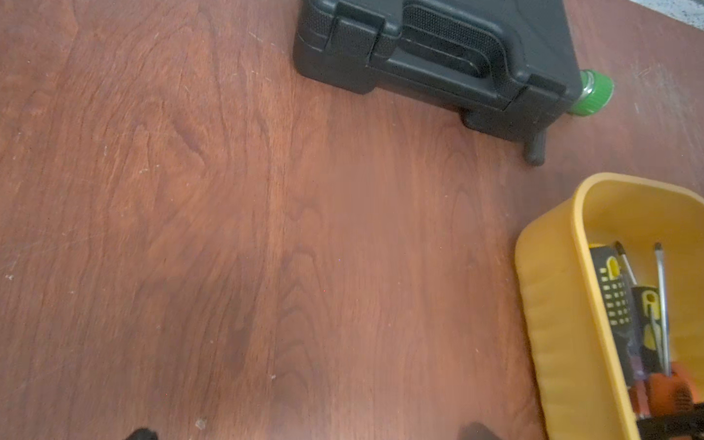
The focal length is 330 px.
farther from camera (point column 266, row 344 vs point column 568, row 160)	Point column 568, row 160.
more distant: point column 21, row 164 or point column 645, row 373	Point column 645, row 373.
point column 77, row 60 observed depth	22 centimeters.
lens-to-point column 672, row 8 distance	60 centimeters.
